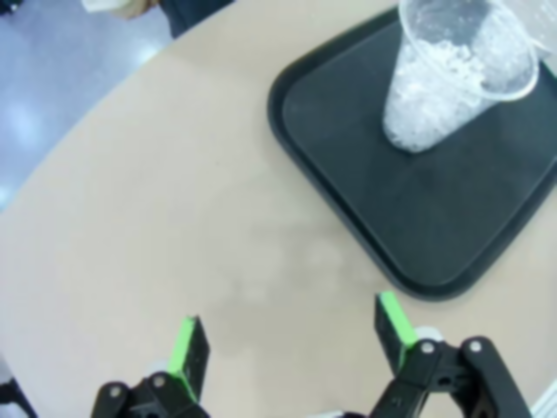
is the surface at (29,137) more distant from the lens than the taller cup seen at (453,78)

Yes.

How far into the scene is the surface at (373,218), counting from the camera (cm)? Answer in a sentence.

The surface at (373,218) sits about 27.9 cm away.

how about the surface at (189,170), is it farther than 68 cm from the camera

No.

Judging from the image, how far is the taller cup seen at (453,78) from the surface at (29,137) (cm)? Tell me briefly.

Around 196.2 cm.

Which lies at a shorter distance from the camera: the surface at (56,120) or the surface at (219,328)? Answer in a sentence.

The closer one is the surface at (219,328).

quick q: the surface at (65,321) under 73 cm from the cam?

Yes.

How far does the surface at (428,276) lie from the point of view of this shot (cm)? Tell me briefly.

27.3 cm or so.

